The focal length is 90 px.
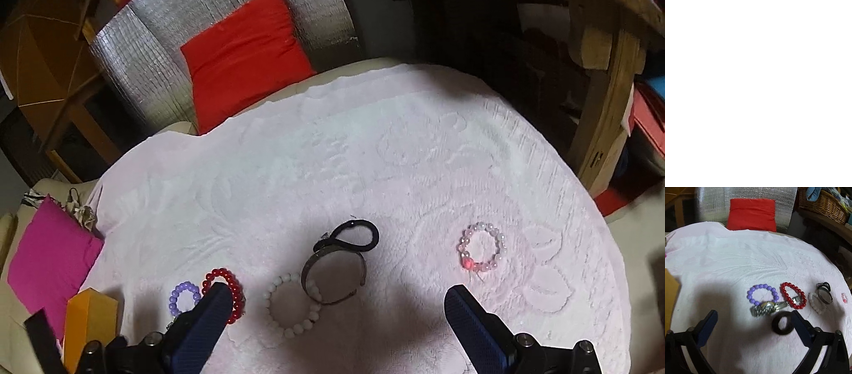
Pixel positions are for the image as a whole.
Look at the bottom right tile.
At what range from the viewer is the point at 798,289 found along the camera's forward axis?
19.4 centimetres

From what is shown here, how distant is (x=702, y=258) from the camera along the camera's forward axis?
24.4 cm

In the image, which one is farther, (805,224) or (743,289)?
(805,224)

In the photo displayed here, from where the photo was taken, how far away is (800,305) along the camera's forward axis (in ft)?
0.560

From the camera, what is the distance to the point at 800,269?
0.261 metres

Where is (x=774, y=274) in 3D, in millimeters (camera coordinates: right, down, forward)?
(39, -14, 223)

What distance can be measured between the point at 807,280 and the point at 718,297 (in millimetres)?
237

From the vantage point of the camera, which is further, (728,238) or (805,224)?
(805,224)

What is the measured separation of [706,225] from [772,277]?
0.521m

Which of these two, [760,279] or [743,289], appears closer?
[743,289]

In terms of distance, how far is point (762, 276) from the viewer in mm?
214

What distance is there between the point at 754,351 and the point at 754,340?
2.0 cm

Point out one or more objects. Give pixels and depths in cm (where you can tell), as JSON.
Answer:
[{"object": "silver watch", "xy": [768, 308], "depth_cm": 15.7}, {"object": "white cloth", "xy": [739, 256], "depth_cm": 26.3}, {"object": "black ring bangle", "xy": [783, 325]}]

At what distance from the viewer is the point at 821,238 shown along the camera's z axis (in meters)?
0.661

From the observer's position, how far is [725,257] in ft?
0.833

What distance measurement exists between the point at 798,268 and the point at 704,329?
0.937 ft

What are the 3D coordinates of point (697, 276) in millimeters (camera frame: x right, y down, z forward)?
(-159, -12, 191)

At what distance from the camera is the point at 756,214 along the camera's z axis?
1.883 feet
